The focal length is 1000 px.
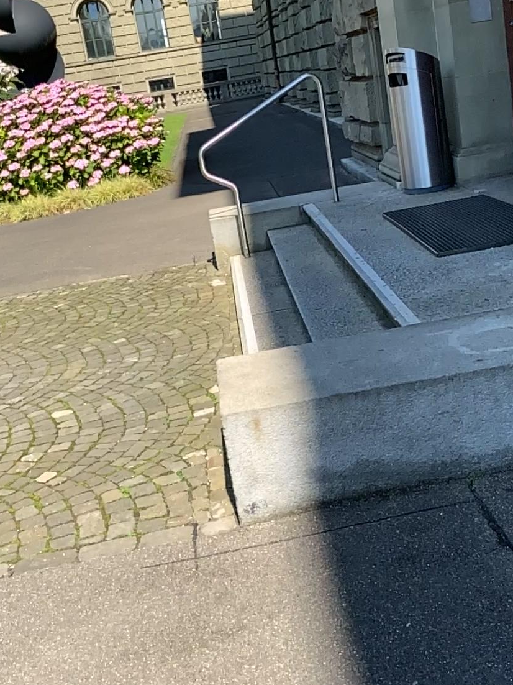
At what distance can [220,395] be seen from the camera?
136 inches

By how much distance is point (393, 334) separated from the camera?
12.1ft

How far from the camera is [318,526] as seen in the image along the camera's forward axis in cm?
329

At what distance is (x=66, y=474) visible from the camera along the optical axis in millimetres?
4185

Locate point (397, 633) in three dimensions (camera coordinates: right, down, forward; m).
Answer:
(0.37, 0.76, 2.64)

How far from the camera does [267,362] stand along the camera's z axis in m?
3.56

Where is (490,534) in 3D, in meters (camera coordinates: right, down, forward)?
(0.71, 0.58, 3.01)

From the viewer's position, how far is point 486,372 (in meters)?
3.32

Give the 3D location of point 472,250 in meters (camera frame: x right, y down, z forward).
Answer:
(1.06, -0.45, 4.89)

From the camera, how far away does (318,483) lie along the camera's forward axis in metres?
3.37

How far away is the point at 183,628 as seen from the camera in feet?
9.42

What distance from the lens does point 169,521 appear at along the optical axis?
12.2 ft
